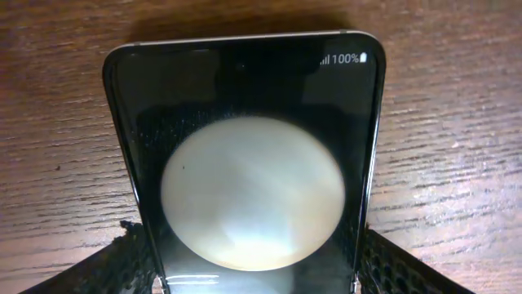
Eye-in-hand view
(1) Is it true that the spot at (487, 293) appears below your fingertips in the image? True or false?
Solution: true
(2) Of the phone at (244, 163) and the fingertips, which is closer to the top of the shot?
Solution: the phone at (244, 163)
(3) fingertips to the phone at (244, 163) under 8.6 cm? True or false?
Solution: true
